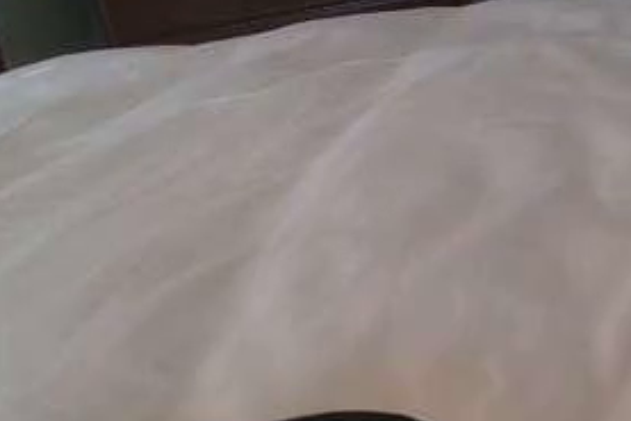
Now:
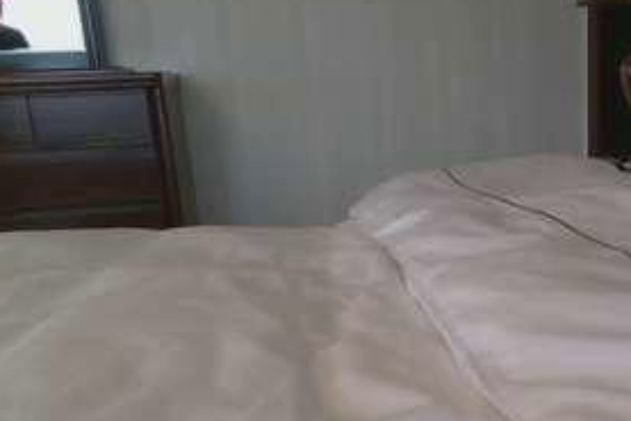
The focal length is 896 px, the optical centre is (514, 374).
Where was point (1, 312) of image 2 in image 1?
[311, 111]
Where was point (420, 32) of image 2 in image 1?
out of view
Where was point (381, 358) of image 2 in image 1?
out of view
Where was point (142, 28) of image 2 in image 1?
out of view
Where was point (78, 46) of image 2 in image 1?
out of view
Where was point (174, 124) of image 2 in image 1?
out of view
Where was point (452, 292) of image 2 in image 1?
out of view
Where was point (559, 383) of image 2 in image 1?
out of view
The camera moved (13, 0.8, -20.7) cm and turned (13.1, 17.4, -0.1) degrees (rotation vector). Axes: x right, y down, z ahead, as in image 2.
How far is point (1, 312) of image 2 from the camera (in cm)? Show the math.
Same point in image 1: (311, 111)
Lens distortion: small
With the camera's turn undone = (311, 111) rotated by (-13.1, -17.4, 0.1) degrees = (9, 305)
Parallax in x = 9 - 1 = 8 px, too small to triangulate
Depth ≈ 93.2 cm
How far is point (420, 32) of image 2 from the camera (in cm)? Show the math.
Same point in image 1: out of view, so can't triangulate
Depth ≈ 338.3 cm
